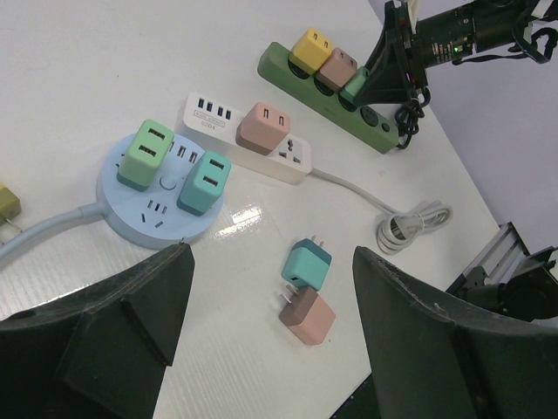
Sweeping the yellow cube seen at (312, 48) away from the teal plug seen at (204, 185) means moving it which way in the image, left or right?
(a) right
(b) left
a

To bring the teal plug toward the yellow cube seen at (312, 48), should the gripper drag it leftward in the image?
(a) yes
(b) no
b

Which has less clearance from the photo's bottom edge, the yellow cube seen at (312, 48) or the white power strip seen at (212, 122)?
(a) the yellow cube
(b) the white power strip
b

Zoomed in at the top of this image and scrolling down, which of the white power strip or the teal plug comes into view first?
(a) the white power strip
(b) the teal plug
a

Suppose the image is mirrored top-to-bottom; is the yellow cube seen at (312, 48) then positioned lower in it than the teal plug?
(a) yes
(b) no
a

